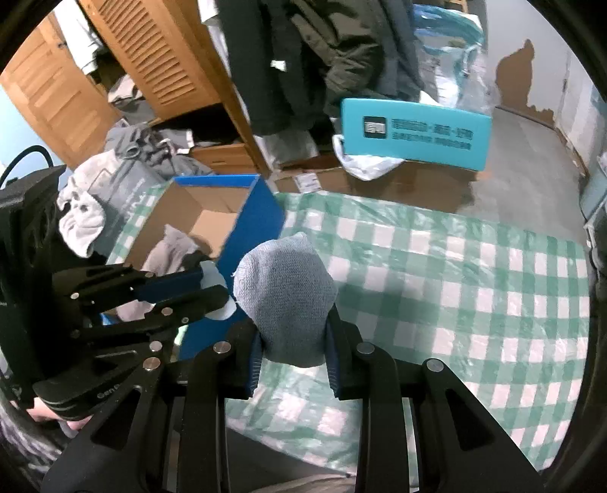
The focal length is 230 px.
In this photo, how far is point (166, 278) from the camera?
0.15 m

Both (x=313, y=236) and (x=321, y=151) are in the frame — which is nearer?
(x=313, y=236)

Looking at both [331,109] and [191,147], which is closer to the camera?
[331,109]

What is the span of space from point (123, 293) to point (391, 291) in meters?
0.31

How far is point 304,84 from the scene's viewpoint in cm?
47.0

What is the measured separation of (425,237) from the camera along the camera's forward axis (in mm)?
311

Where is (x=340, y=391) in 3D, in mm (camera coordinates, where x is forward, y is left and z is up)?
(64, -15, -47)

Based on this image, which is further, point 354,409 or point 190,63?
point 190,63

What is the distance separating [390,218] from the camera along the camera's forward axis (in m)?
0.34

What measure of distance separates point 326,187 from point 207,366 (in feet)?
2.46

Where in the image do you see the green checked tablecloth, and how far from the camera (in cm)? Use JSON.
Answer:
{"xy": [455, 273], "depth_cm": 27.9}

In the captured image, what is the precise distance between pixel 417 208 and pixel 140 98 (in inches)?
47.10

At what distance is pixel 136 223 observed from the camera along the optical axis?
57.4 cm

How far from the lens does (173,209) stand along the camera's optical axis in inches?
16.71

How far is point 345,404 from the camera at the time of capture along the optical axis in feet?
0.79

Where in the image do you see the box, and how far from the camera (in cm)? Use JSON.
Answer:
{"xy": [201, 216], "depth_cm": 48.7}

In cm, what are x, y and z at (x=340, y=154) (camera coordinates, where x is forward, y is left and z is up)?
(51.9, -11.1, 21.6)

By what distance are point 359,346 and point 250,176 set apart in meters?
0.29

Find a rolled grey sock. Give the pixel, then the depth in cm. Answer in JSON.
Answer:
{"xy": [285, 300], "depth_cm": 9.5}

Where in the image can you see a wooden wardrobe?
(151, 63)

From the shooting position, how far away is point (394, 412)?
47 mm
